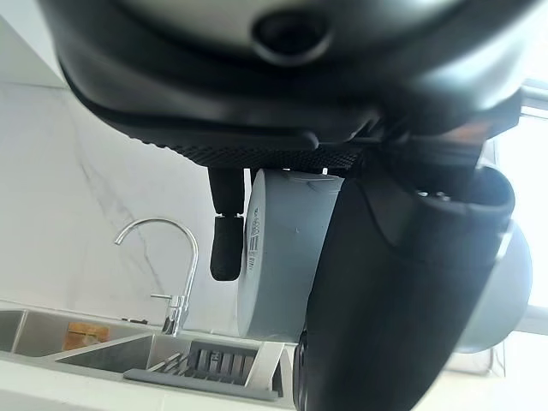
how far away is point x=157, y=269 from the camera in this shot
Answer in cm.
78.2
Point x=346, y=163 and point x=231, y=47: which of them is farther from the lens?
point x=346, y=163
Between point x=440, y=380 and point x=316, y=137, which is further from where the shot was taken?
point x=440, y=380
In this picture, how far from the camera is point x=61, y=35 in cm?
4.6
